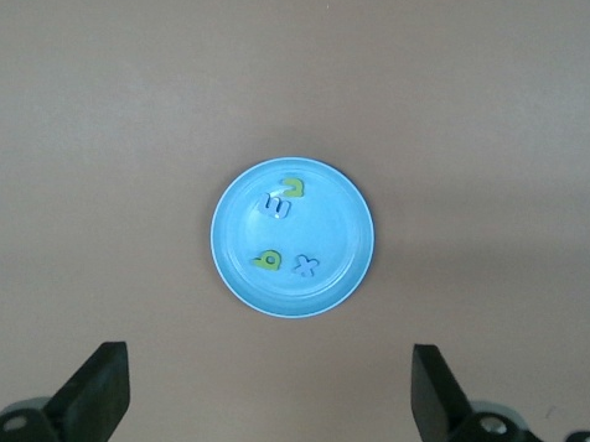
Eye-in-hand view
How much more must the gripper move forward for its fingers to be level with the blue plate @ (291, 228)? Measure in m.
About 0.445 metres
